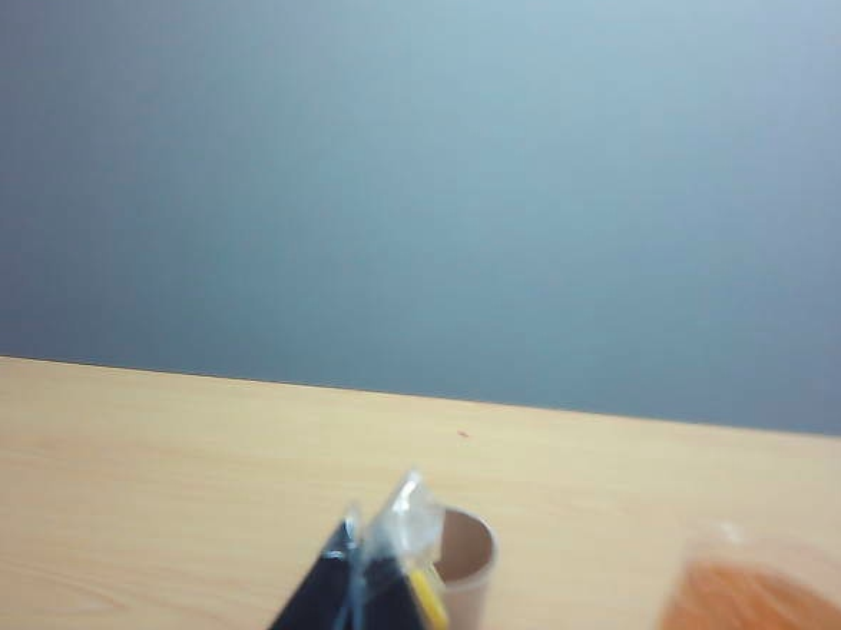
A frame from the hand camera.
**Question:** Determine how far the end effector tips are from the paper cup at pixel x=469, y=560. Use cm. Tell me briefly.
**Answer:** About 35.5 centimeters straight-line.

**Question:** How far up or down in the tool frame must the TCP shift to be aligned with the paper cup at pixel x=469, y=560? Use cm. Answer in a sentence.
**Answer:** The gripper should go 27.7 centimeters down.

